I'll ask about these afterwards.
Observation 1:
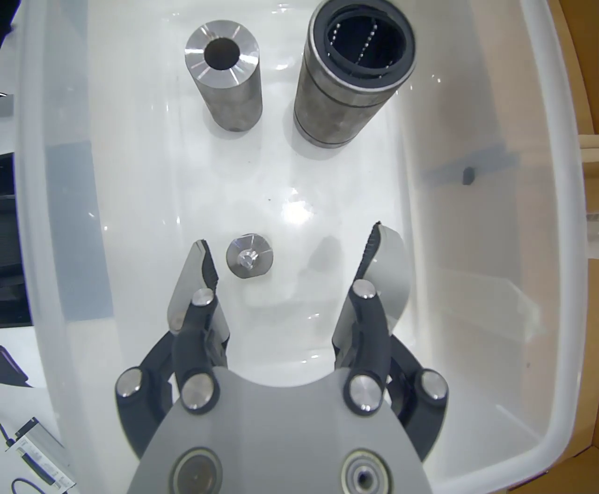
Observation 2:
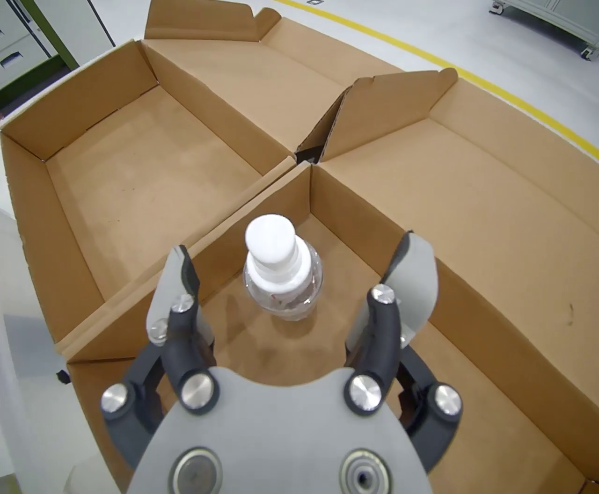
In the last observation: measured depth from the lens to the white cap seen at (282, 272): 7.8 cm
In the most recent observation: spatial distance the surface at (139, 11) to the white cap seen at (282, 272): 341.0 cm
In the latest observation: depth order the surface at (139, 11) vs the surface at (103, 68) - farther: The surface at (139, 11)
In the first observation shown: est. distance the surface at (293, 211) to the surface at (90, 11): 21.8 cm
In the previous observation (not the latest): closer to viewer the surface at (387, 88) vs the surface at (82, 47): The surface at (387, 88)
